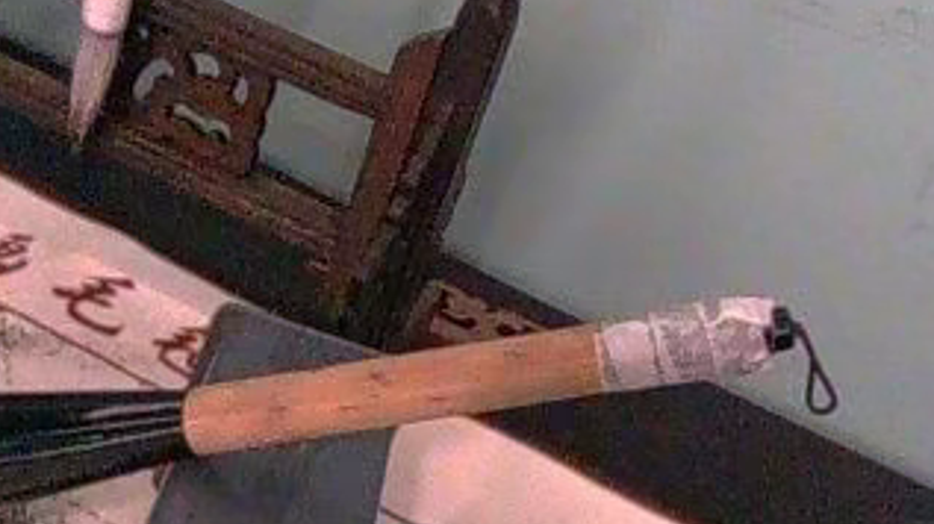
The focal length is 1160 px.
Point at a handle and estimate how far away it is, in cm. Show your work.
Pixel: (702, 340)
Endpoints: (185, 427), (781, 328)
Size in the image = √((781 − 185)² + (427 − 328)²) = 604 px
Physical size ≈ 11.5 cm
Distance = focal length × physical size / size in the image = 1160 × 11.5 / 604 = 22.1 cm
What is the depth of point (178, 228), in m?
0.41
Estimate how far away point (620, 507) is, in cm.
36.2
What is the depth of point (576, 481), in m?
0.37
